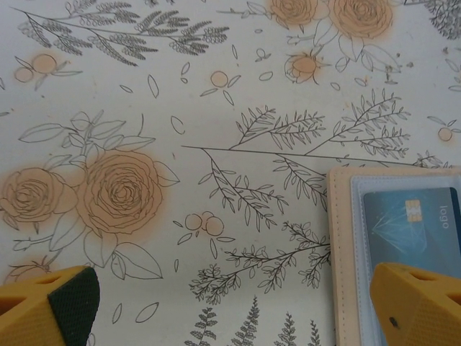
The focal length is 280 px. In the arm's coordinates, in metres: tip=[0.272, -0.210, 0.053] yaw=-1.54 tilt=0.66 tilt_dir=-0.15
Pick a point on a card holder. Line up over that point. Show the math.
Card holder: pixel (349, 183)
Where the gripper would land: (221, 263)
Offset right in the picture ≈ 0.069 m
Offset up in the picture ≈ 0.040 m
Picture right, in the arm's axes = (cos(yaw), sin(yaw)) = (cos(-1.54), sin(-1.54)) = (0.031, -1.000)
Picture up, in the arm's axes = (-sin(yaw), cos(yaw)) = (1.000, 0.031)
Move = offset right × picture right + offset up × picture up = 0.069 × (0.031, -1.000) + 0.040 × (1.000, 0.031) = (0.042, -0.068) m
Goal = tip + move = (0.272, -0.210) + (0.042, -0.068) = (0.314, -0.278) m
Distance to move = √(0.042² + (-0.068)²) = 0.080 m
Already lined up (within 0.02 m)? 0.080 ≥ 0.02, so no
